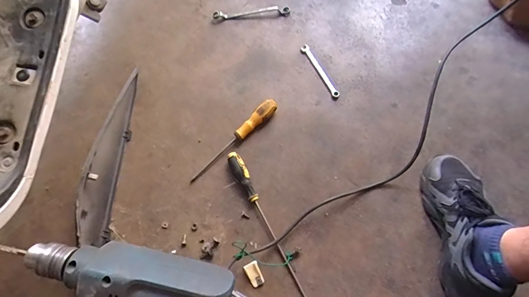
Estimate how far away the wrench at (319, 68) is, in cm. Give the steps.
Edge pixels: (302, 46), (338, 97)
Physical size parallel to the image plane ≈ 15.0 cm
Apparent size = √((338 - 302)² + (97 - 46)²) = 62 px
Focal length ≈ 320 px
Distance = focal length · physical size / apparent size = 320 · 15.0 / 62 = 77.4 cm
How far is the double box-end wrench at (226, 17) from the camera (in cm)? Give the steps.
Edge pixels: (212, 15), (290, 10)
Physical size parallel to the image plane ≈ 20.3 cm
Apparent size = √((290 - 212)² + (15 - 10)²) = 78 px
Distance = focal length · physical size / apparent size = 320 · 20.3 / 78 = 83.3 cm
